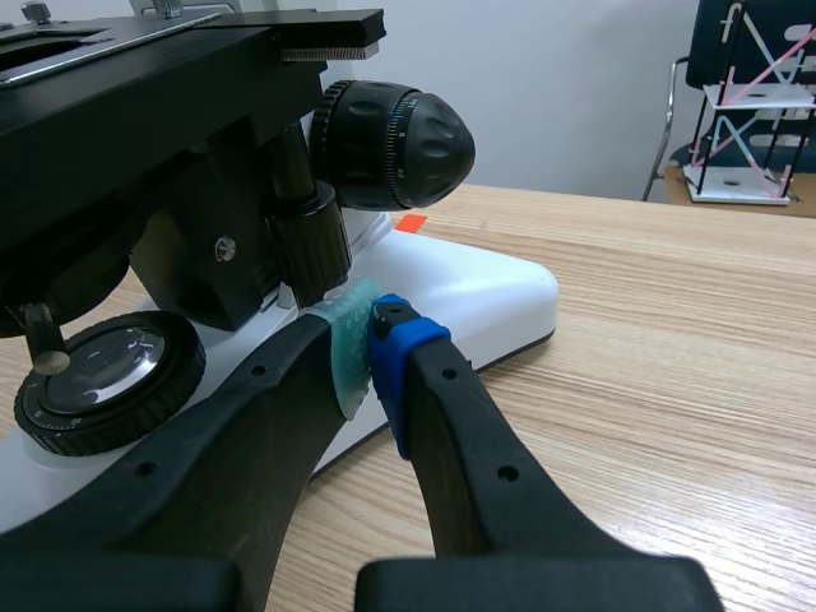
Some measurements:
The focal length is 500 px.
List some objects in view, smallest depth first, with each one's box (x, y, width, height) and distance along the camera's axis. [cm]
1. black and white microscope: [0, 0, 722, 612], 19.6 cm
2. orange sticky note: [395, 214, 32, 19], 41.5 cm
3. black chair: [643, 0, 173, 201], 89.9 cm

